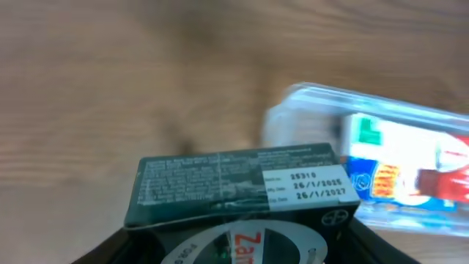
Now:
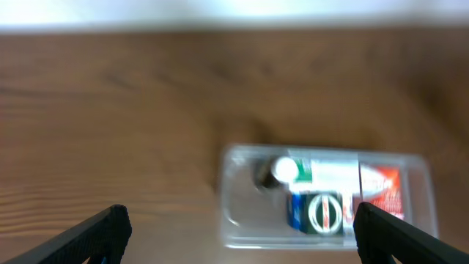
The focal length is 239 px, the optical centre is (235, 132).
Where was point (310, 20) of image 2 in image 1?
out of view
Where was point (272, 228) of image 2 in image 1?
hidden
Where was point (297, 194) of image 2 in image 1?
[356, 162]
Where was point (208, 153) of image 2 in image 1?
[242, 99]
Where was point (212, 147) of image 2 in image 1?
[248, 92]
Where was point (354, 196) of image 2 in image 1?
[424, 170]
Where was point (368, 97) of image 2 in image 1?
[451, 46]
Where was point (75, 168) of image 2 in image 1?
[68, 104]
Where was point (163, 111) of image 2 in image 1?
[185, 36]
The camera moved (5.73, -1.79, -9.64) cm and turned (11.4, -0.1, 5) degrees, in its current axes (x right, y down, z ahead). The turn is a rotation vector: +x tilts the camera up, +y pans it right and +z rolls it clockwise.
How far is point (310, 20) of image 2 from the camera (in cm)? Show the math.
In image 1: out of view, so can't triangulate
Estimated depth ≈ 50.6 cm
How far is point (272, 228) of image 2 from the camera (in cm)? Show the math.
In image 1: hidden, so can't triangulate
Estimated depth ≈ 40.8 cm
